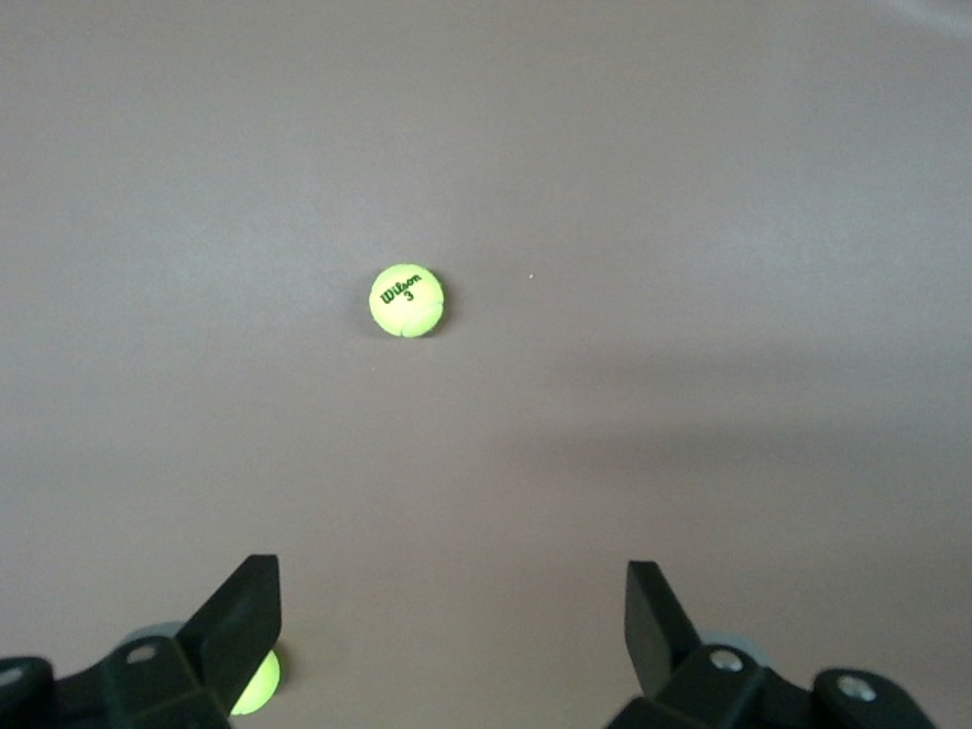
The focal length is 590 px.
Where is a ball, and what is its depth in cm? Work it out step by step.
Position in the image: (406, 299)
Opposite edges: (369, 300), (442, 300)
Span in pixels = 442 − 369 = 73 px
True span ≈ 6.6 cm
Distance = focal length × true span / span in pixels = 590 × 6.6 / 73 = 53.3 cm
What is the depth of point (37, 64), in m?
0.56
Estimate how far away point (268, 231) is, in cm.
58.0
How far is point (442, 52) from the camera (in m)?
0.56
